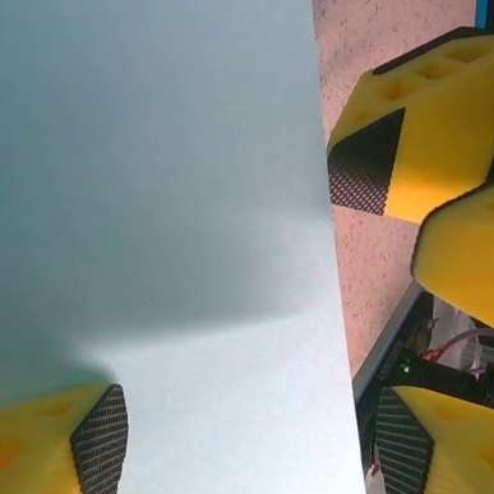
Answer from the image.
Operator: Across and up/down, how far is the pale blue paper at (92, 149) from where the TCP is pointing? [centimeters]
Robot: Move 2.4 cm to the left and 4.9 cm up to align with the pale blue paper at (92, 149).
